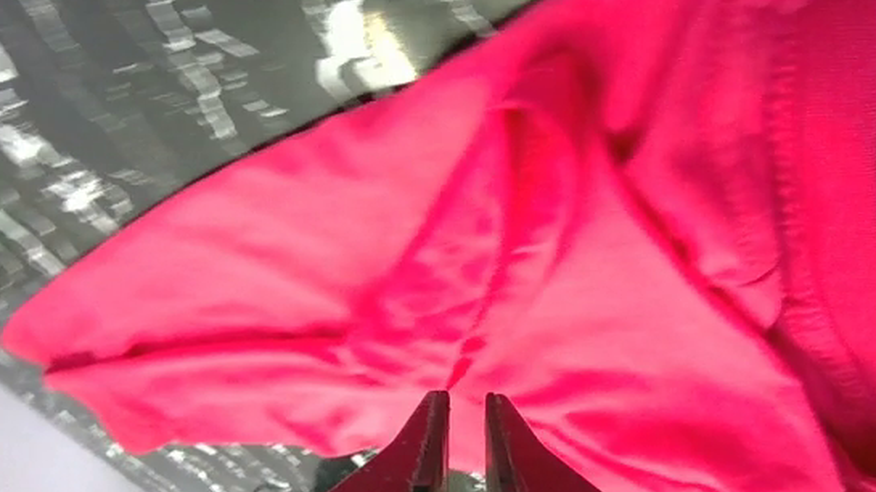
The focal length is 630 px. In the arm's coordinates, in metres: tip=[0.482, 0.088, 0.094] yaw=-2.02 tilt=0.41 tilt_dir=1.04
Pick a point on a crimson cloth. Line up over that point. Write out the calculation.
Crimson cloth: at (611, 224)
Spot straight below the gripper: (557, 226)
Gap right in the image ≈ 0.015 m
Gap up in the image ≈ 0.004 m
Image right, in the arm's axes = (cos(yaw), sin(yaw)) = (cos(-2.02), sin(-2.02)) = (-0.434, -0.901)
Image up, in the arm's axes = (-sin(yaw), cos(yaw)) = (0.901, -0.434)
Move = gap right * image right + gap up * image up = 0.015 * (-0.434, -0.901) + 0.004 * (0.901, -0.434) = (-0.003, -0.015) m
Target = tip + move = (0.482, 0.088) + (-0.003, -0.015) = (0.479, 0.073) m
Distance to move = sqrt((-0.003)^2 + (-0.015)^2) = 0.015 m
Lined up to begin with (within 0.02 m)? 0.015 < 0.02, so yes
